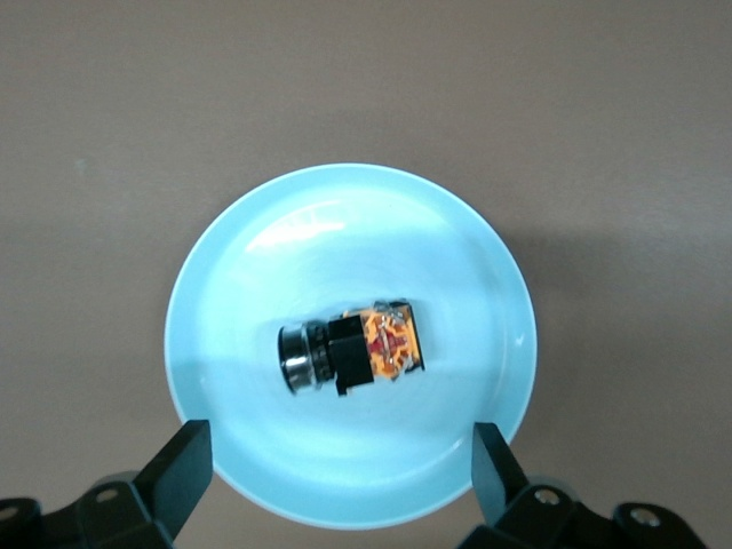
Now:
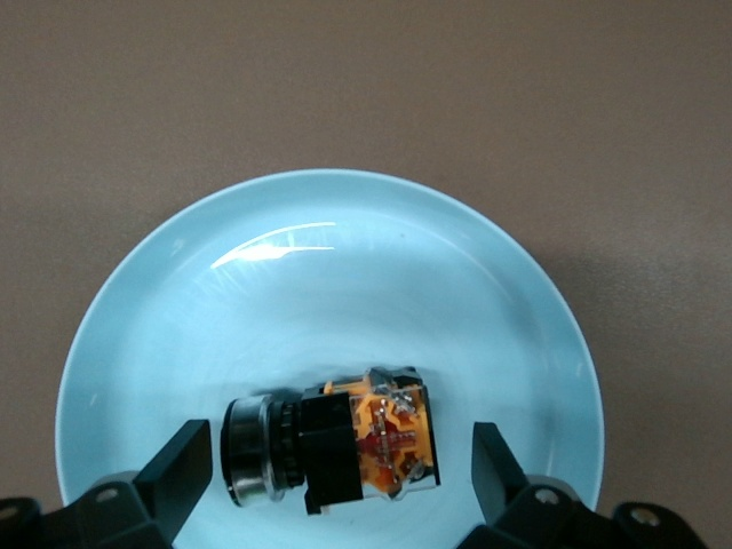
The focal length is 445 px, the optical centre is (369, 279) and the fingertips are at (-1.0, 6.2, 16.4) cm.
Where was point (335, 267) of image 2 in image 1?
[345, 232]
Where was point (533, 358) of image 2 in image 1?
[490, 294]
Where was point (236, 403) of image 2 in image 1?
[284, 328]
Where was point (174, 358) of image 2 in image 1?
[237, 303]
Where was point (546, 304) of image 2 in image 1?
[500, 260]
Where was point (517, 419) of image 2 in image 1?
[479, 333]
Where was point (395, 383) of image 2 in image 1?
[390, 306]
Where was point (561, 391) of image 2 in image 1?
[508, 317]
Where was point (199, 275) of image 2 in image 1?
[250, 244]
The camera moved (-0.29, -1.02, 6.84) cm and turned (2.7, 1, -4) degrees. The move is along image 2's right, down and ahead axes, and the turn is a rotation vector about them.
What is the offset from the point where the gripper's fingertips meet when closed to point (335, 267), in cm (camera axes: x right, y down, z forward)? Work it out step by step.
Same point in image 1: (345, 232)
Lens distortion: small
Without the rotation = (345, 232) rotated by (-2.7, -1, 4) degrees = (340, 251)
Shift in y = 251 - 267 = -16 px
Pixels from centre = 251 - 279 = -28 px
Depth = (focal length * move down - pixels from centre * move ahead) / shift = (445 * (-1.02) - (-28) * 6.84) / (-16) = (-453.9 - (-191.52)) / (-16) = -262.38 / (-16) = 16.4 cm
Right of the camera = (x - centre x) * depth / focal length = (335 - 369) * 16.4 / 445 = -1.3 cm
Down from the camera = (y - centre y) * depth / focal length = (267 - 279) * 16.4 / 445 = -0.4 cm
Offset = (right, down, depth) - fingertips = (-1.3, -0.4, 16.4) - (-1.0, 6.2, 16.4) = (-0.3, -6.6, 0.0) cm
Would closing now pinch that exact spot? no
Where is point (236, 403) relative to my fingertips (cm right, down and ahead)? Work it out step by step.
Same point in image 1: (284, 328)
Lens distortion: small
Without the rotation = (284, 328) rotated by (-2.7, -1, 4) degrees = (271, 343)
Shift in y = 343 - 403 = -60 px
Pixels from centre = 343 - 279 = 64 px
Depth = (focal length * move down - pixels from centre * move ahead) / shift = (445 * (-1.02) - 64 * 6.84) / (-60) = (-453.9 - 437.76) / (-60) = -891.66 / (-60) = 14.9 cm
Right of the camera = (x - centre x) * depth / focal length = (236 - 369) * 14.9 / 445 = -4.5 cm
Down from the camera = (y - centre y) * depth / focal length = (403 - 279) * 14.9 / 445 = 4.2 cm
Offset = (right, down, depth) - fingertips = (-4.5, 4.2, 14.9) - (-1.0, 6.2, 16.4) = (-3.5, -2.0, -1.5) cm
Would closing now pinch that exact spot? no
